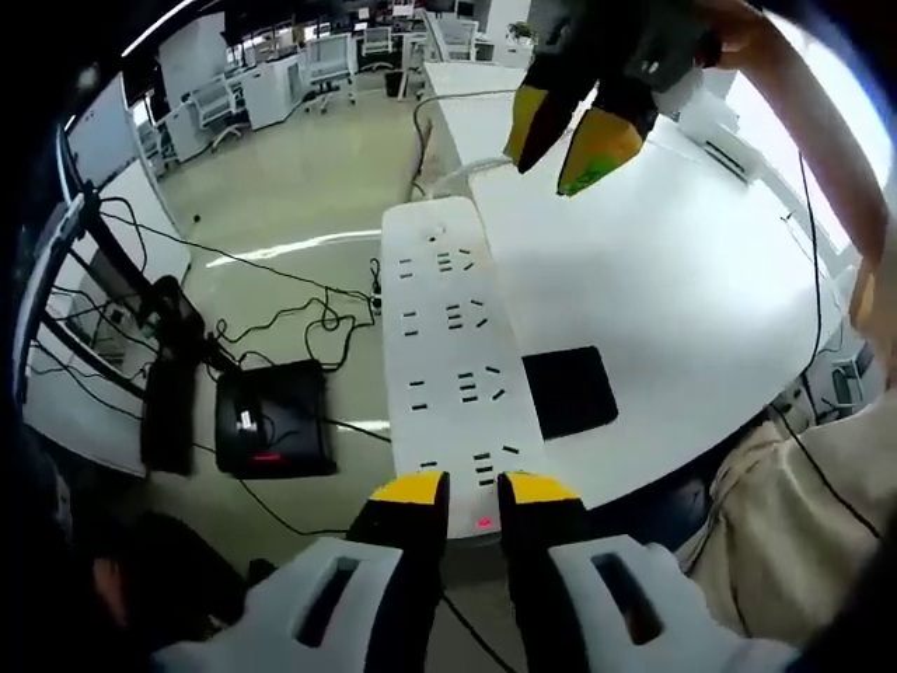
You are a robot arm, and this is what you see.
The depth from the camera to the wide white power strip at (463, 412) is 14.0 cm.
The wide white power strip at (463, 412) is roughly 7.1 cm across.
